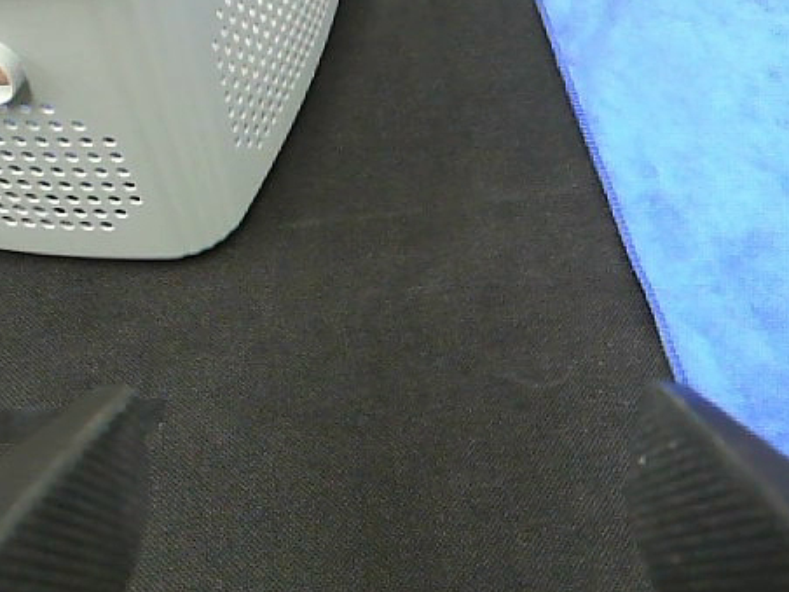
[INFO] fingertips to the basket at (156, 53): 28.2 centimeters
